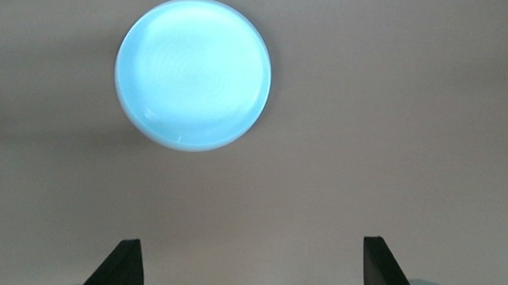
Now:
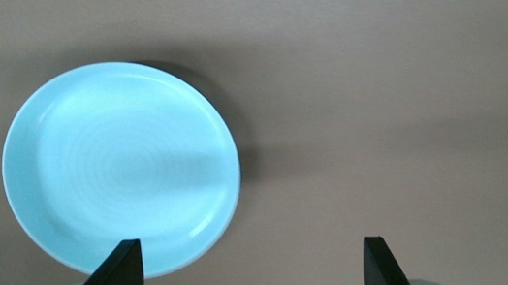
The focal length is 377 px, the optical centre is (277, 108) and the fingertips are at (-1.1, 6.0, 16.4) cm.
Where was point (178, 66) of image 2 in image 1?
[240, 5]
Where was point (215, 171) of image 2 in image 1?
[253, 84]
